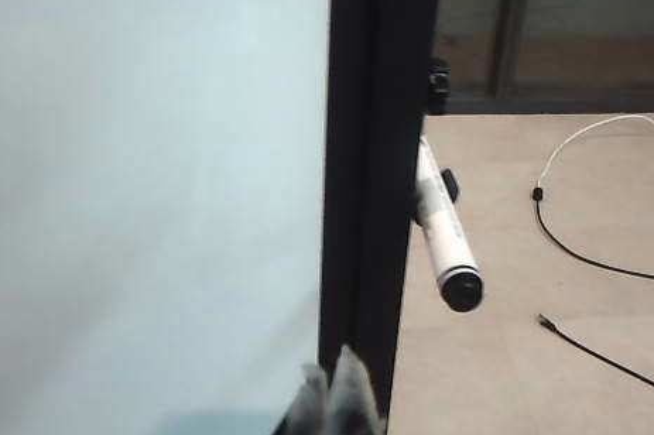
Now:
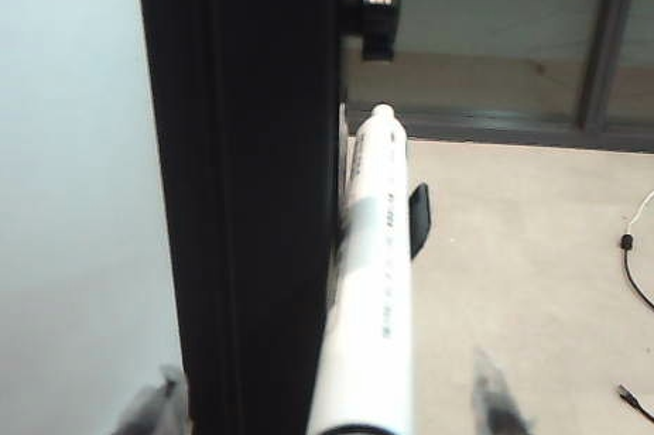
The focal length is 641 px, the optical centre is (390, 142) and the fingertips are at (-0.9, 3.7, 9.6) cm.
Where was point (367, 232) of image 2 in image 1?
[434, 195]
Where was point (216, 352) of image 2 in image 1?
[345, 263]
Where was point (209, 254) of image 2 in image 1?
[351, 211]
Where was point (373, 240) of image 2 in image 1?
[438, 198]
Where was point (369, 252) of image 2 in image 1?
[439, 203]
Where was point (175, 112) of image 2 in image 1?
[343, 144]
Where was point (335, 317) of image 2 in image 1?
[433, 232]
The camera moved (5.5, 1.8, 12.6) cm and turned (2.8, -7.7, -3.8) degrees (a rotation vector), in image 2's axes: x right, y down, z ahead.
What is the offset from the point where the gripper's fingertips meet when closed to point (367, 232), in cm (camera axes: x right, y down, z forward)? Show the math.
Match in image 1: (434, 195)
Lens distortion: small
With the camera's turn undone = (434, 195) rotated by (-2.8, 7.7, 3.8) degrees = (518, 234)
Shift in x = 518 - 367 = 151 px
Pixels from centre = 518 - 390 = 128 px
Depth = (focal length * move right - pixels from centre * move ahead) / shift = (641 * 5.5 - 128 * 12.6) / 151 = (3525.5 - 1612.8) / 151 = 1912.7 / 151 = 12.7 cm
Right of the camera = (x - centre x) * depth / focal length = (367 - 390) * 12.7 / 641 = -0.5 cm
Down from the camera = (y - centre y) * depth / focal length = (232 - 142) * 12.7 / 641 = 1.8 cm
Offset = (right, down, depth) - fingertips = (-0.5, 1.8, 12.7) - (-0.9, 3.7, 9.6) = (0.4, -1.9, 3.1) cm
Between the fingers? no
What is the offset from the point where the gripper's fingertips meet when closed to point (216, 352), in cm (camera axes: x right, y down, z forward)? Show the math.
Match in image 1: (345, 263)
Lens distortion: small
With the camera's turn undone = (345, 263) rotated by (-2.8, 7.7, 3.8) degrees = (422, 295)
Shift in x = 422 - 216 = 206 px
Pixels from centre = 422 - 390 = 32 px
Depth = (focal length * move right - pixels from centre * move ahead) / shift = (641 * 5.5 - 32 * 12.6) / 206 = (3525.5 - 403.2) / 206 = 3122.3 / 206 = 15.2 cm
Right of the camera = (x - centre x) * depth / focal length = (216 - 390) * 15.2 / 641 = -4.1 cm
Down from the camera = (y - centre y) * depth / focal length = (352 - 142) * 15.2 / 641 = 5.0 cm
Offset = (right, down, depth) - fingertips = (-4.1, 5.0, 15.2) - (-0.9, 3.7, 9.6) = (-3.2, 1.3, 5.6) cm
Between the fingers? no
